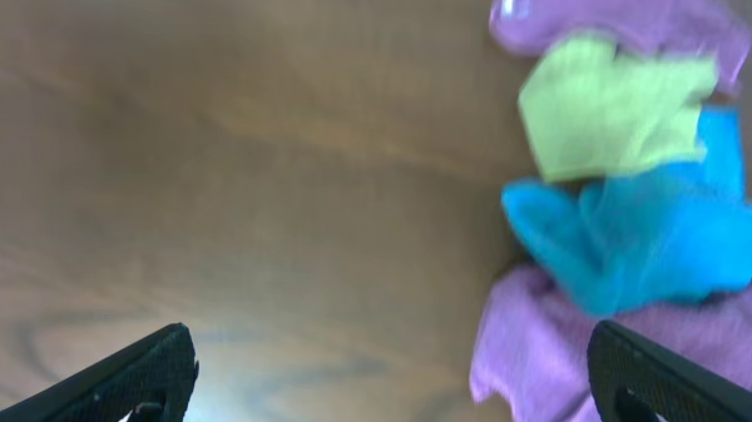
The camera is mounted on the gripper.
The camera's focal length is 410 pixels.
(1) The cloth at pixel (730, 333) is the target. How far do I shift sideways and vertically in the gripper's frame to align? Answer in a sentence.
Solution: Aligning the claw with the cloth at pixel (730, 333) in the tool frame takes 27.4 cm right and 15.6 cm down.
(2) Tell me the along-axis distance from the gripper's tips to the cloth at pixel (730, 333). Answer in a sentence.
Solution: For the fingertips to be even with the cloth at pixel (730, 333), the arm must advance 18.0 cm.
